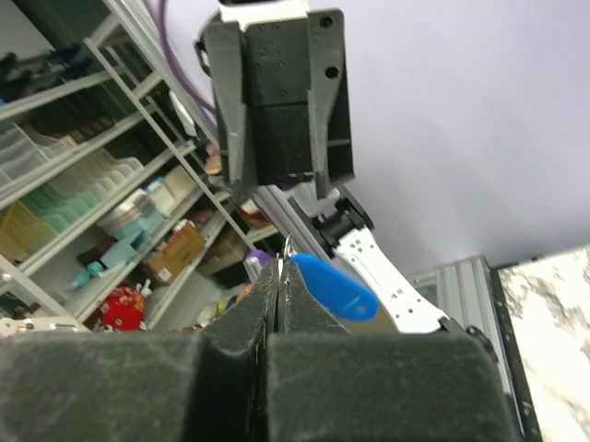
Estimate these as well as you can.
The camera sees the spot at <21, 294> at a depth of 1.7m.
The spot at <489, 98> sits 0.5m from the camera.
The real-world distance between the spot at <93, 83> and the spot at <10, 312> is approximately 1.4m.
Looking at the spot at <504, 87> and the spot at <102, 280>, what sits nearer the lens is the spot at <504, 87>.
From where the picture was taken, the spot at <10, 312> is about 1.8m away.
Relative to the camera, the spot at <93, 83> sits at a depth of 2.3m.
